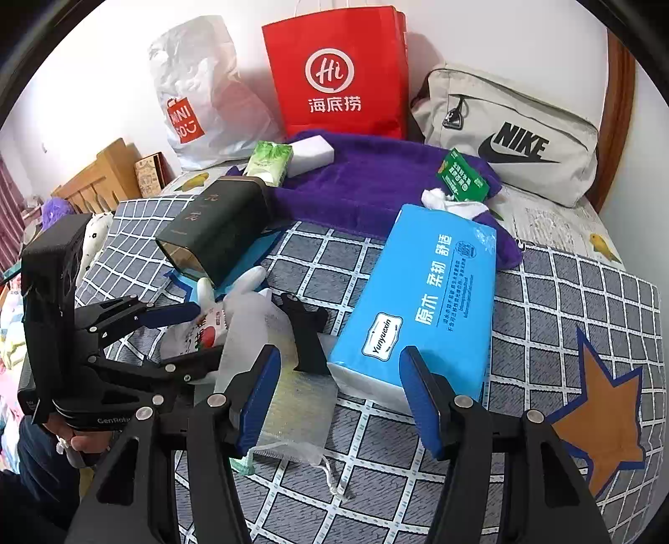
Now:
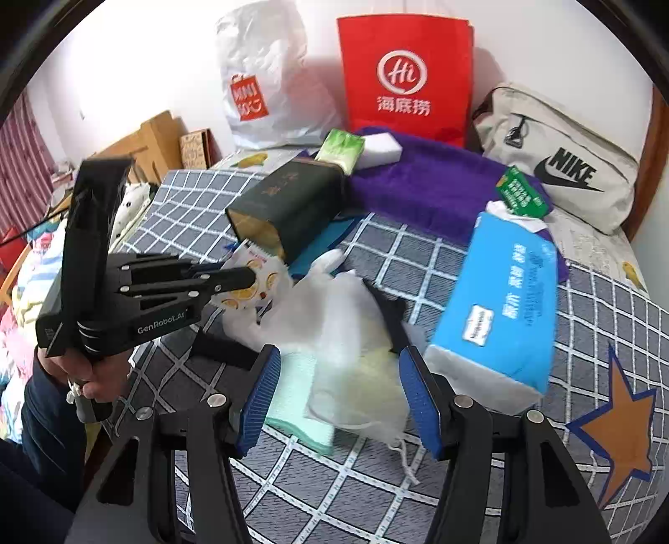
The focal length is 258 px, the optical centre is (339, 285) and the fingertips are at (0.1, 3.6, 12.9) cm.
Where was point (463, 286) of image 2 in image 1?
[371, 292]
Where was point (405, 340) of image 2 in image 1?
[321, 353]
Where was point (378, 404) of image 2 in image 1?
[285, 424]
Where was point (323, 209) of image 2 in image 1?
[247, 225]
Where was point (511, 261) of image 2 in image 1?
[434, 255]
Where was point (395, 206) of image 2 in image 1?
[318, 212]
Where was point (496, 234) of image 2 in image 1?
[418, 227]
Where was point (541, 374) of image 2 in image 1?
[472, 381]
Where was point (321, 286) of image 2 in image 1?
[230, 310]
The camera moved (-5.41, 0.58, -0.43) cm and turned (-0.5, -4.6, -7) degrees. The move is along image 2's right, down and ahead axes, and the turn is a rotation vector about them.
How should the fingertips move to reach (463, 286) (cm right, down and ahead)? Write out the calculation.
Match in image 1: (371, 292)
Lens distortion: too large to triangulate
Estimated depth: about 16.3 cm
Right of the camera: about 8.5 cm
Down from the camera: about 0.1 cm
From the fingertips = (right, down, depth) - fingertips = (8.5, 0.1, 16.3) - (0.1, 3.6, 12.9) = (8.4, -3.5, 3.4) cm
Would the fingertips close on that exact spot? no
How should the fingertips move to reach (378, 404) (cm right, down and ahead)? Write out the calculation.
Match in image 1: (285, 424)
Lens distortion: too large to triangulate
Estimated depth: about 14.2 cm
Right of the camera: about 2.3 cm
Down from the camera: about 7.2 cm
From the fingertips = (right, down, depth) - fingertips = (2.3, 7.2, 14.2) - (0.1, 3.6, 12.9) = (2.2, 3.6, 1.3) cm
Would the fingertips close on that exact spot? no
